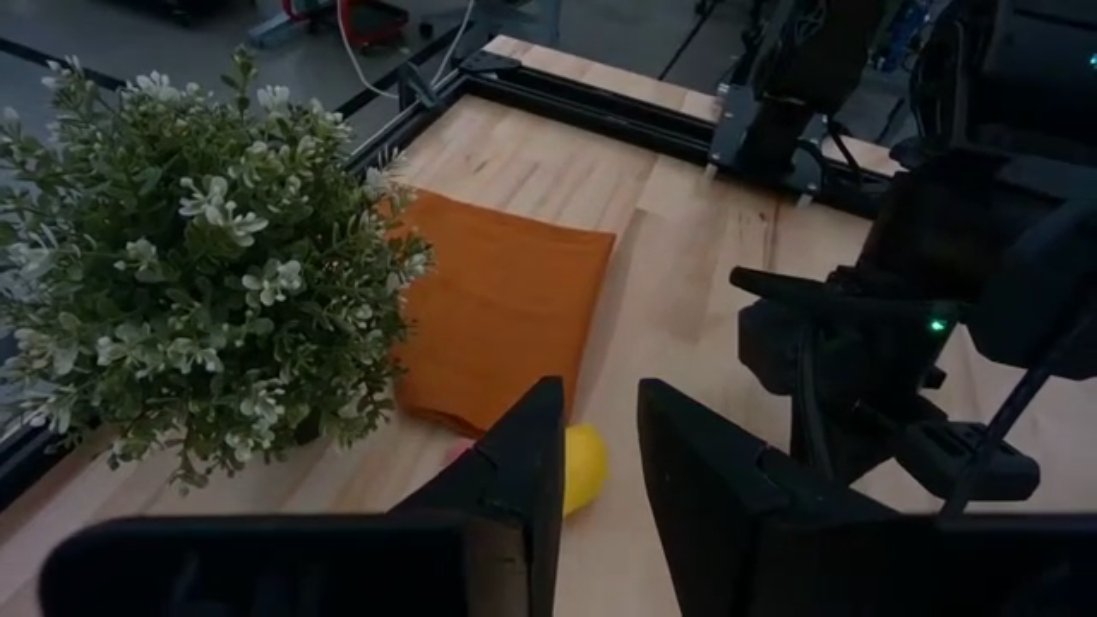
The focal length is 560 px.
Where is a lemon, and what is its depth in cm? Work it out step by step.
Pixel: (583, 467)
Opposite edges: (585, 506), (587, 424)
Apparent span = sqrt((587 - 585)^2 + (506 - 424)^2) = 82 px
True span ≈ 4.9 cm
Depth = focal length * true span / apparent span = 560 * 4.9 / 82 = 33.5 cm
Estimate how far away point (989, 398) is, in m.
0.458
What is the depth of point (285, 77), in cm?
236.3
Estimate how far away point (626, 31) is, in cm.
317.2
